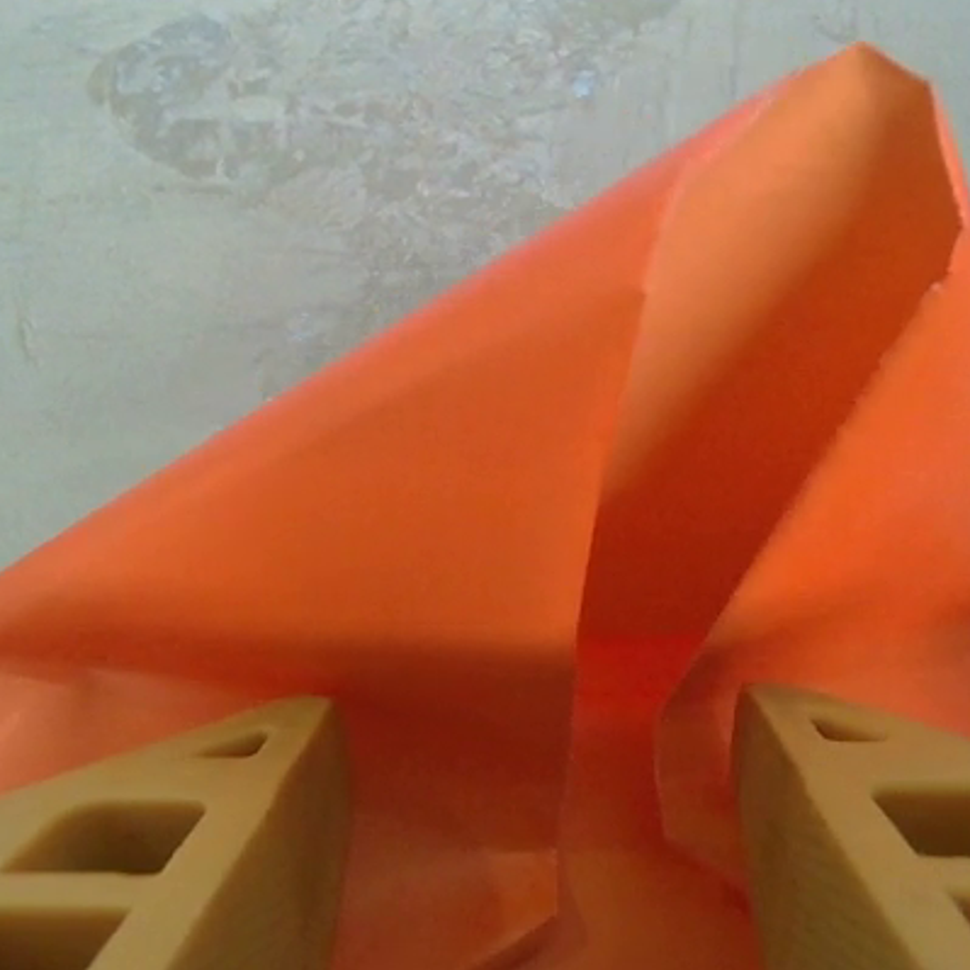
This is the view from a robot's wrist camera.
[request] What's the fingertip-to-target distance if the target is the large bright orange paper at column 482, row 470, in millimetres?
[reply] 29
